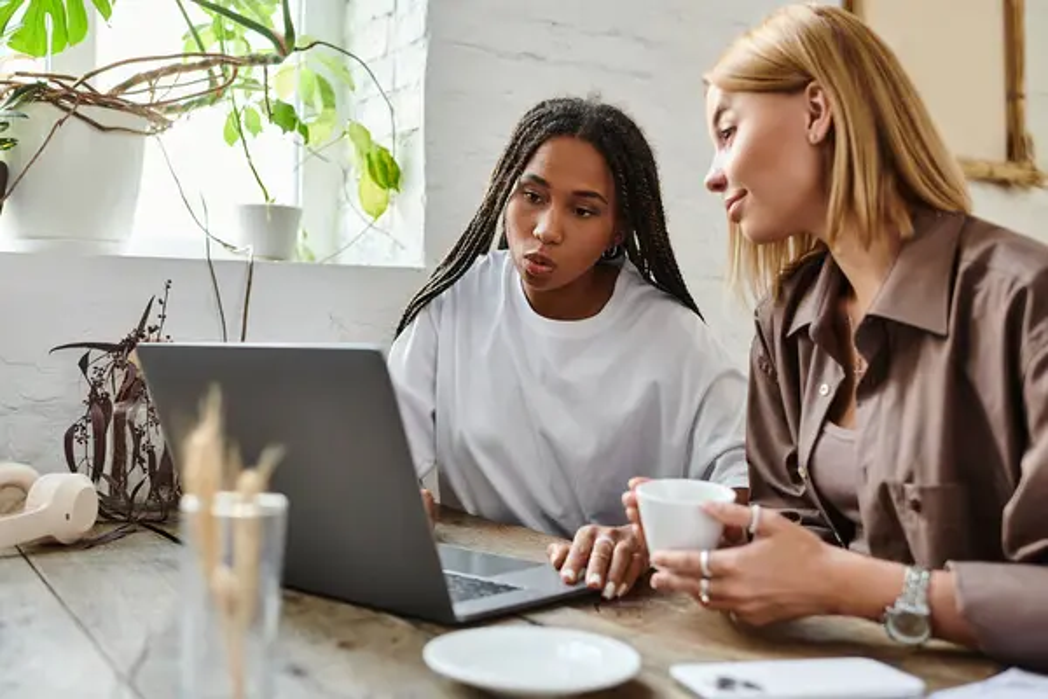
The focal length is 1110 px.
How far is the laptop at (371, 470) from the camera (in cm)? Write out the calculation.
Edges: (139, 346), (586, 592)
Real span ≈ 42.7 cm
Apparent span = √((586 − 139)² + (592 − 346)²) = 510 px
Distance = focal length × real span / apparent span = 1110 × 42.7 / 510 = 92.9 cm
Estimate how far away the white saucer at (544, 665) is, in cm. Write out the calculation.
Edges: (422, 653), (640, 668)
Real span ≈ 15.7 cm
Apparent span = √((640 − 422)² + (668 − 653)²) = 219 px
Distance = focal length × real span / apparent span = 1110 × 15.7 / 219 = 79.6 cm
